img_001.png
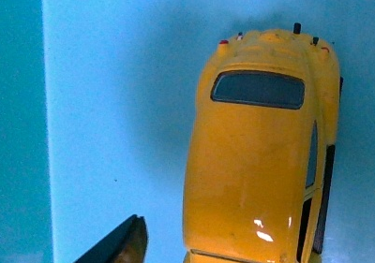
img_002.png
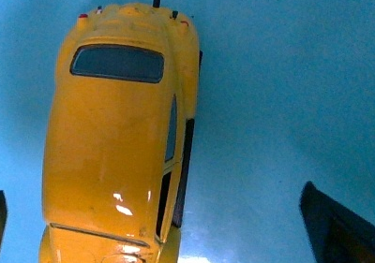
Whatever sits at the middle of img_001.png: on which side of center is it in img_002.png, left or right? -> Left
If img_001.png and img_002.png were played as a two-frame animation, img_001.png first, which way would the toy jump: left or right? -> Left
